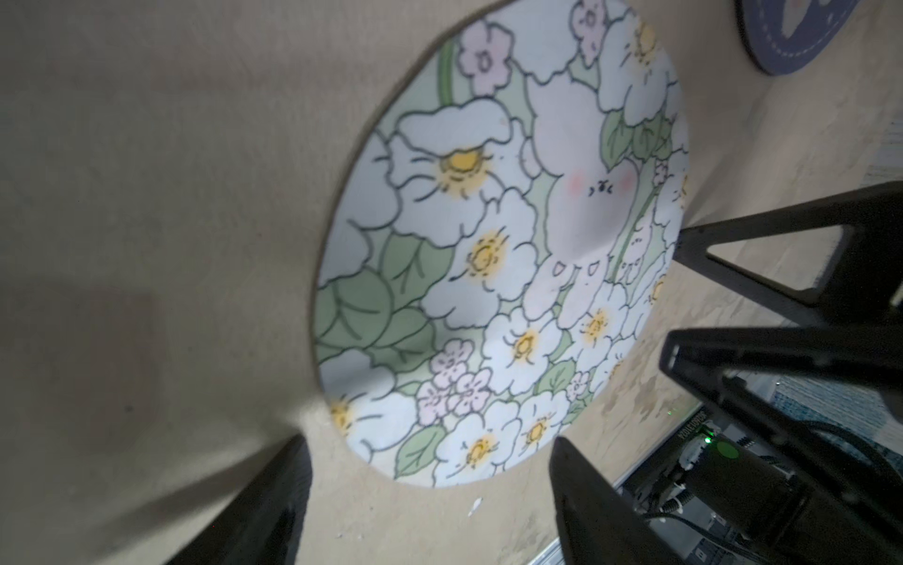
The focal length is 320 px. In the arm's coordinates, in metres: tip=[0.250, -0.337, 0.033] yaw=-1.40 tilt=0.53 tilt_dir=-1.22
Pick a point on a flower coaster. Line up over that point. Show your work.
Flower coaster: pixel (497, 254)
Going straight down, the gripper lands at: (418, 414)
Error right in the image ≈ 0.029 m
Error up in the image ≈ 0.051 m
Image right, in the arm's axes = (cos(yaw), sin(yaw)) = (cos(-1.40), sin(-1.40)) = (0.170, -0.985)
Image up, in the arm's axes = (-sin(yaw), cos(yaw)) = (0.985, 0.170)
Move = error right · image right + error up · image up = 0.029 · (0.170, -0.985) + 0.051 · (0.985, 0.170) = (0.055, -0.020) m
Target = tip + move = (0.250, -0.337) + (0.055, -0.020) = (0.305, -0.357) m
Distance to move = √(0.055² + (-0.020)²) = 0.059 m
Already lined up (within 0.02 m)? 0.059 ≥ 0.02, so no
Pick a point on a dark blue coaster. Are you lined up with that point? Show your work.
Dark blue coaster: pixel (791, 34)
Going straight down, the gripper lands at: (418, 414)
Error right in the image ≈ 0.182 m
Error up in the image ≈ 0.123 m
Image right, in the arm's axes = (cos(yaw), sin(yaw)) = (cos(-1.40), sin(-1.40)) = (0.170, -0.985)
Image up, in the arm's axes = (-sin(yaw), cos(yaw)) = (0.985, 0.170)
Move = error right · image right + error up · image up = 0.182 · (0.170, -0.985) + 0.123 · (0.985, 0.170) = (0.152, -0.158) m
Target = tip + move = (0.250, -0.337) + (0.152, -0.158) = (0.402, -0.495) m
Distance to move = √(0.152² + (-0.158)²) = 0.219 m
Lined up (within 0.02 m)? 0.219 ≥ 0.02, so no
